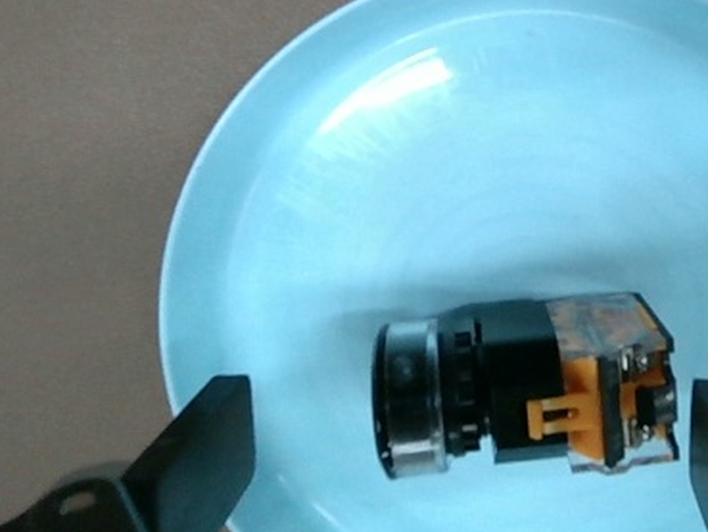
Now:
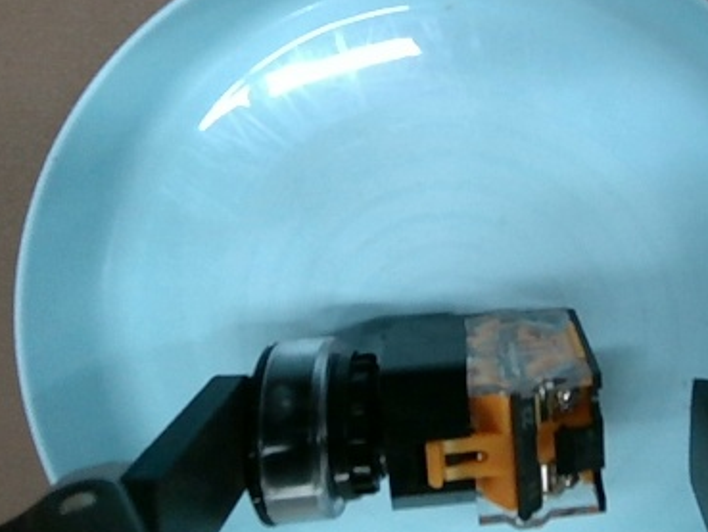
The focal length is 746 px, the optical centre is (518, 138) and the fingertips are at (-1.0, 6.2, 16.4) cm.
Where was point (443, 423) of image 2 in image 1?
[540, 384]
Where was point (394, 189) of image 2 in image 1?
[482, 190]
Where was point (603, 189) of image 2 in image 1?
[661, 185]
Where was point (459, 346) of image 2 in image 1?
[545, 324]
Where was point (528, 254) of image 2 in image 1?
[598, 243]
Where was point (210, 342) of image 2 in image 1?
[320, 327]
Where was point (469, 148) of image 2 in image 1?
[545, 153]
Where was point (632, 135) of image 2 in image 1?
[685, 138]
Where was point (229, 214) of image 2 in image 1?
[337, 215]
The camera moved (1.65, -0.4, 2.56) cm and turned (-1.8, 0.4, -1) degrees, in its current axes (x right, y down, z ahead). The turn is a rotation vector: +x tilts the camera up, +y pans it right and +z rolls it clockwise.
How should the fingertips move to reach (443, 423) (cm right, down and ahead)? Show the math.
Same point in image 1: (540, 384)
Lens distortion: small
With the camera's turn undone = (540, 384) rotated by (1.8, -0.4, 1) degrees = (531, 359)
Shift in x = 531 - 443 = 88 px
Pixels from centre = 531 - 518 = 13 px
Depth = (focal length · move right - pixels from centre · move ahead) / shift = (746 · 1.65 - 13 · 2.56) / 88 = (1230.9 - 33.28) / 88 = 1197.62 / 88 = 13.6 cm
Right of the camera = (x - centre x) · depth / focal length = (443 - 518) · 13.6 / 746 = -1.4 cm
Down from the camera = (y - centre y) · depth / focal length = (423 - 138) · 13.6 / 746 = 5.2 cm
Offset = (right, down, depth) - fingertips = (-1.4, 5.2, 13.6) - (-1.0, 6.2, 16.4) = (-0.4, -1.0, -2.8) cm
Between the fingers? maybe
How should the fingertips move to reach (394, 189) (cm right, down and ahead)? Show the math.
Same point in image 1: (482, 190)
Lens distortion: small
With the camera's turn undone = (482, 190) rotated by (1.8, -0.4, 1) degrees = (476, 166)
Shift in x = 476 - 394 = 82 px
Pixels from centre = 476 - 518 = -42 px
Depth = (focal length · move right - pixels from centre · move ahead) / shift = (746 · 1.65 - (-42) · 2.56) / 82 = (1230.9 - (-107.52)) / 82 = 1338.42 / 82 = 16.3 cm
Right of the camera = (x - centre x) · depth / focal length = (394 - 518) · 16.3 / 746 = -2.7 cm
Down from the camera = (y - centre y) · depth / focal length = (189 - 138) · 16.3 / 746 = 1.1 cm
Offset = (right, down, depth) - fingertips = (-2.7, 1.1, 16.3) - (-1.0, 6.2, 16.4) = (-1.7, -5.1, -0.1) cm
Between the fingers? no
